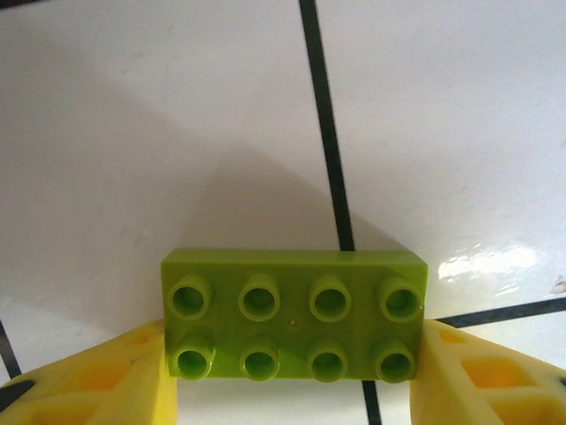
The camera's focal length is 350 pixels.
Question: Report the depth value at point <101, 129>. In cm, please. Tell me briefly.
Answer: The range from the camera to point <101, 129> is 8.6 cm.

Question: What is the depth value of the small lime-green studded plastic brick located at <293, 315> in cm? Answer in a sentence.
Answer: Looking through the camera, the small lime-green studded plastic brick located at <293, 315> is about 8.1 cm away.

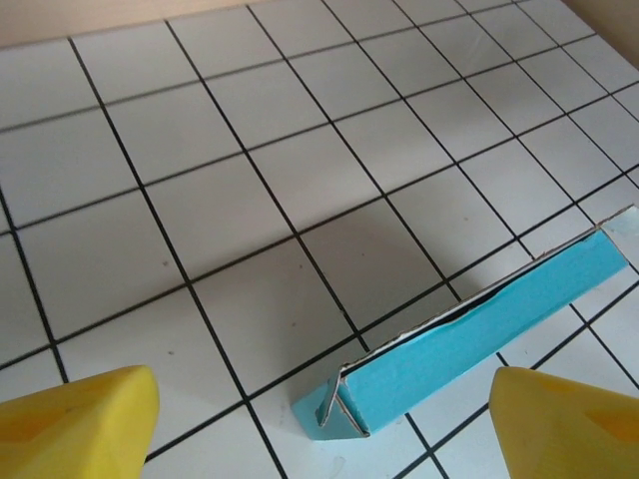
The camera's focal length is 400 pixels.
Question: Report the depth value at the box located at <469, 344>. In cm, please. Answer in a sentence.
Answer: The range from the camera to the box located at <469, 344> is 19.4 cm.

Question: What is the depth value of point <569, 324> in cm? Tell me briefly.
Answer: Looking through the camera, point <569, 324> is about 36.2 cm away.

